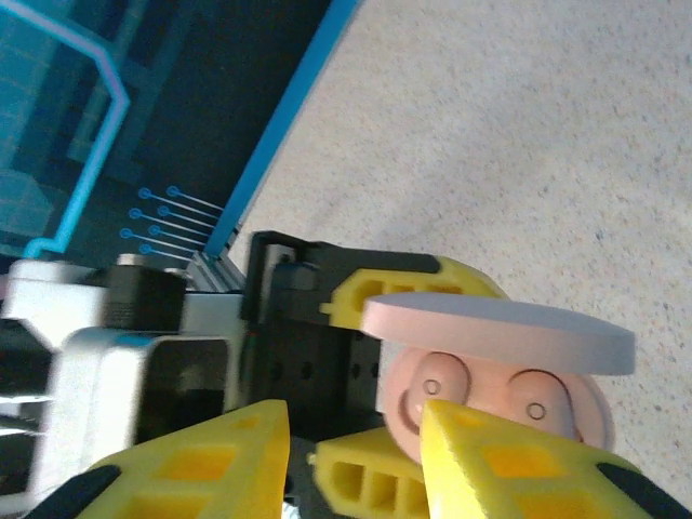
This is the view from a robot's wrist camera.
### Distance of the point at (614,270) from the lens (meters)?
0.339 m

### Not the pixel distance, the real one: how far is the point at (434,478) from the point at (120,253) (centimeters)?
71.9 cm

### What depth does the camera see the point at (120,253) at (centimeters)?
68.5 cm

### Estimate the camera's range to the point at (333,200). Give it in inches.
22.3 in

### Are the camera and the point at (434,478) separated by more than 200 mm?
Nope

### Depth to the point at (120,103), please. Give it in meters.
0.581 m

